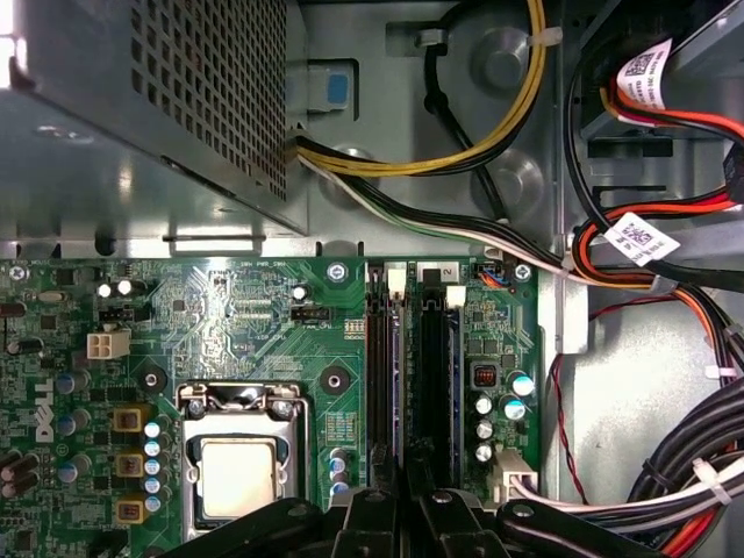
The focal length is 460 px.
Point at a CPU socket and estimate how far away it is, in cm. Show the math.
Position in the image: (244, 430)
Opposite edges: (181, 461), (310, 454)
Span in pixels = √((310 - 181)² + (461 - 454)²) = 129 px
Actual span ≈ 5.1 cm
Depth = focal length · actual span / span in pixels = 460 · 5.1 / 129 = 18.2 cm
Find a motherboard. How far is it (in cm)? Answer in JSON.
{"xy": [184, 394], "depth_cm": 18.3}
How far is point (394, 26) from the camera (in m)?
0.192
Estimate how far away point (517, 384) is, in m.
0.173
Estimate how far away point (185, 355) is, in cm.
18.6
